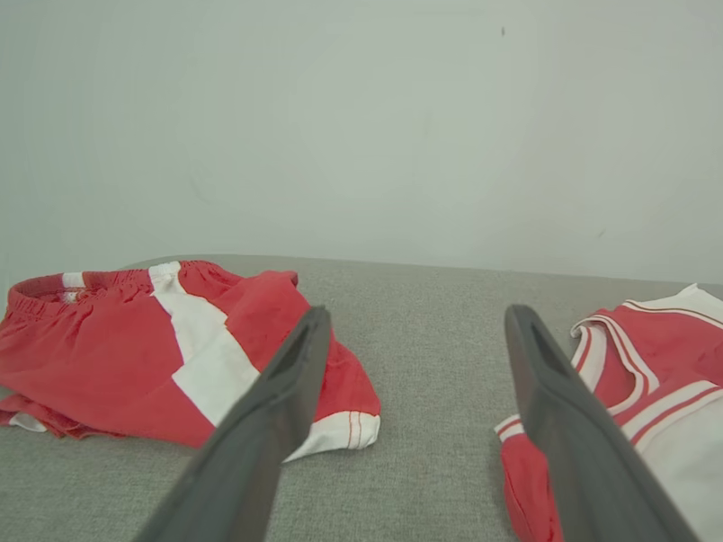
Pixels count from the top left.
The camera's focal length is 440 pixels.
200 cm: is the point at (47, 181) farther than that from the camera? No.
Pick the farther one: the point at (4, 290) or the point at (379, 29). The point at (4, 290).
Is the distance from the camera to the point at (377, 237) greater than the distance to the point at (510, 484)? Yes.
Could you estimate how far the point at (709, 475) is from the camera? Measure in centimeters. 18.5 cm.
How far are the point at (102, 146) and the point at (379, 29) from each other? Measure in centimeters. 40.1 cm.
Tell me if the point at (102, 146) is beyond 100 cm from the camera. No.
